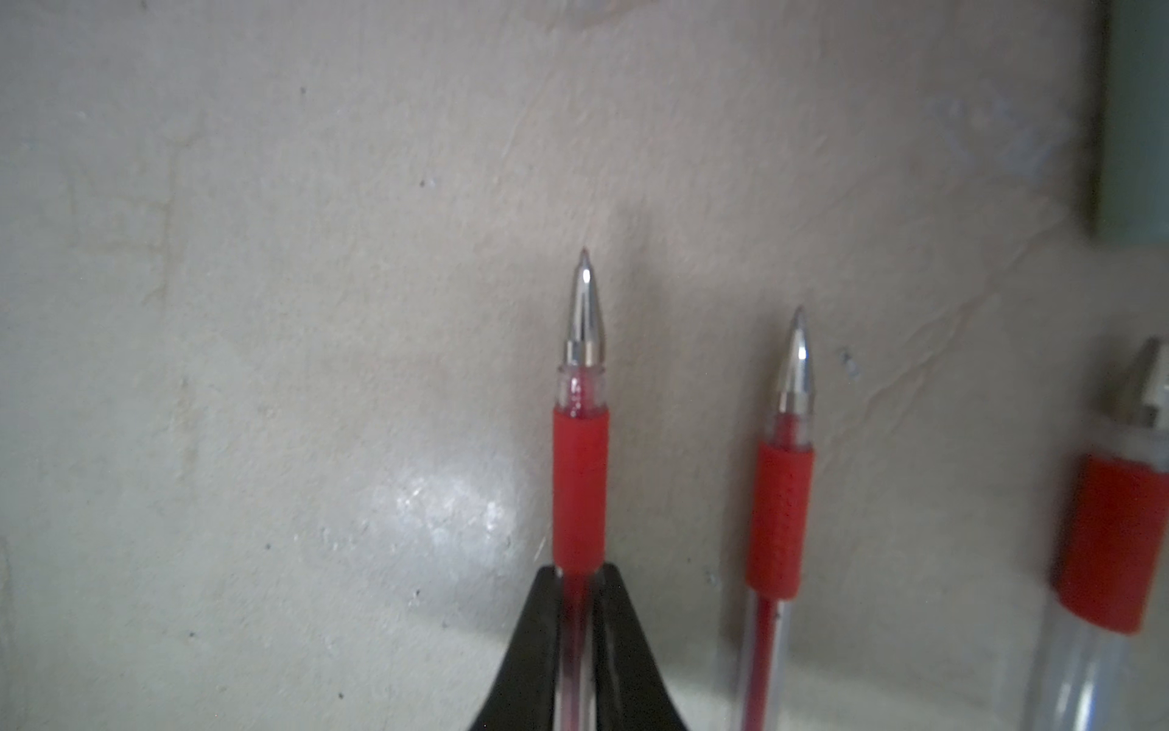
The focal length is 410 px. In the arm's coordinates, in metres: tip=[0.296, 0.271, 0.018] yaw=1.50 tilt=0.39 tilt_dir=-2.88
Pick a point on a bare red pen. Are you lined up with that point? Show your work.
Bare red pen: at (785, 445)
Going straight down, the gripper lands at: (573, 595)
Gap right in the image ≈ 0.044 m
Gap up in the image ≈ 0.035 m
Image right, in the arm's axes = (cos(yaw), sin(yaw)) = (cos(1.50), sin(1.50)) = (0.071, 0.997)
Image up, in the arm's axes = (-sin(yaw), cos(yaw)) = (-0.997, 0.071)
Move = gap right * image right + gap up * image up = 0.044 * (0.071, 0.997) + 0.035 * (-0.997, 0.071) = (-0.032, 0.046) m
Goal = tip + move = (0.296, 0.271) + (-0.032, 0.046) = (0.264, 0.317) m
Length of the move = sqrt((-0.032)^2 + 0.046^2) = 0.056 m
Lined up (within 0.02 m)? 0.056 >= 0.02, so no
